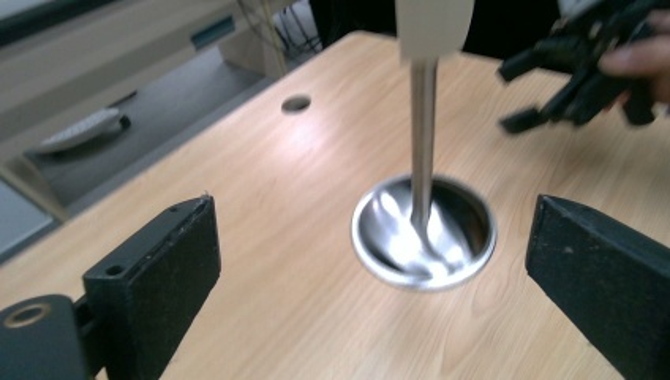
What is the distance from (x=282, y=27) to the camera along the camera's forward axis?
2.026 metres

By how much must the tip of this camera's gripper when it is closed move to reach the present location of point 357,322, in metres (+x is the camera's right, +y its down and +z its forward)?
(0.011, 0.110, 0.192)

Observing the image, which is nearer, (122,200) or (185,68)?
(122,200)

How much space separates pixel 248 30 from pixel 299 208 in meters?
1.613

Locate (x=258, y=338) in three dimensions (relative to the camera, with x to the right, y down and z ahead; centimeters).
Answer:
(-7.0, 13.4, 31.0)

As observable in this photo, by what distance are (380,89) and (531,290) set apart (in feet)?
1.184

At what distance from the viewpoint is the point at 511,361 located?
264mm

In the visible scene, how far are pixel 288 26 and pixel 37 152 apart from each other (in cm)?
148.5

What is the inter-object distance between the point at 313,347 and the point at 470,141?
30.5 cm

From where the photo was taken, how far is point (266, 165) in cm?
46.7

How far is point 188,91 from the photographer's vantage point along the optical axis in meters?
1.904

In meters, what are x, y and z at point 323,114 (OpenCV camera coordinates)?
(-0.018, -0.115, 0.523)

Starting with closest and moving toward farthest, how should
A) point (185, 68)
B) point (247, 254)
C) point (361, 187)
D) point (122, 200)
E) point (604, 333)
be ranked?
point (604, 333) → point (247, 254) → point (361, 187) → point (122, 200) → point (185, 68)

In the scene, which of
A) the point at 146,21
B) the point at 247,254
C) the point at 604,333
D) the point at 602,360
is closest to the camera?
the point at 604,333

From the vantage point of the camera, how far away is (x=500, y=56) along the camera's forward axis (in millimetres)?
1348

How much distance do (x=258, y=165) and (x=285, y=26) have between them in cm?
184.7

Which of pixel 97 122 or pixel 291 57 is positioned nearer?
pixel 97 122

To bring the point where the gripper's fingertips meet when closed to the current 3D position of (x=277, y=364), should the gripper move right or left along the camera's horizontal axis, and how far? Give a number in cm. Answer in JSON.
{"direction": "left", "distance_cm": 5.9}

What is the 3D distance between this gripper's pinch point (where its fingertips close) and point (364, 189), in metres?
0.297

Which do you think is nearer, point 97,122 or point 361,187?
point 361,187

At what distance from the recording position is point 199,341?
0.318 meters

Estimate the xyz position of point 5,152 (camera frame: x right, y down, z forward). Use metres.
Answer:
(-1.080, -0.123, 1.116)

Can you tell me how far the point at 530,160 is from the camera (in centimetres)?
39.5

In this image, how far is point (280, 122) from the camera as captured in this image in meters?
0.528

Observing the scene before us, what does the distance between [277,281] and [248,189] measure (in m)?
0.142

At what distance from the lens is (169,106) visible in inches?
71.77

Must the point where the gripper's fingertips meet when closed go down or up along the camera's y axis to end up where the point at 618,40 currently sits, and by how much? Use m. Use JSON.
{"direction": "up", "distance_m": 0.127}
